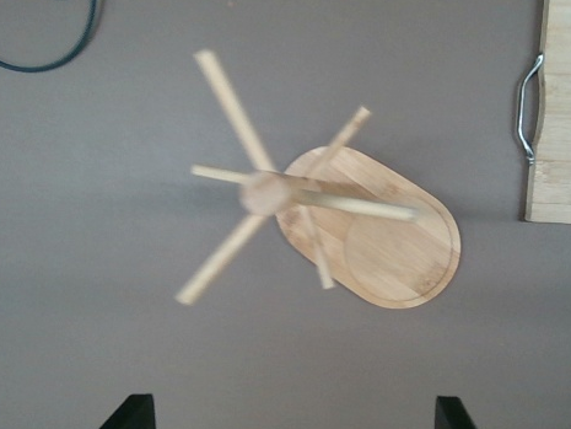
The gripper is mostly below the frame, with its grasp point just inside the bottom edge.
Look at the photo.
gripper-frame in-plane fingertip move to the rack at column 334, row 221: right 21 mm; up 54 mm
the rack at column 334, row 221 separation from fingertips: 378 mm
